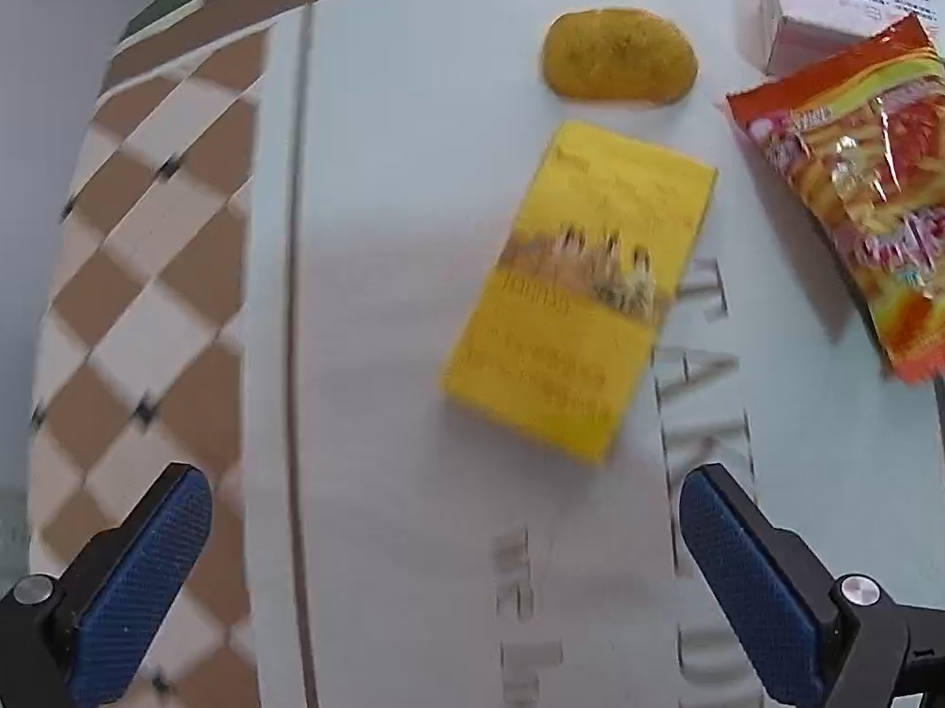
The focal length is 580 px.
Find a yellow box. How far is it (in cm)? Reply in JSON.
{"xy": [576, 297], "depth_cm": 15.9}
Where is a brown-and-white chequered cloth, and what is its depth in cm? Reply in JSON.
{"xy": [137, 361], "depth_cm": 21.5}
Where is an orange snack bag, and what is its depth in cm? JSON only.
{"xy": [868, 131], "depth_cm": 13.5}
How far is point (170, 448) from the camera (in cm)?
19.8
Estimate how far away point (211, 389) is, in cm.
20.0
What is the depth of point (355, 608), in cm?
16.1
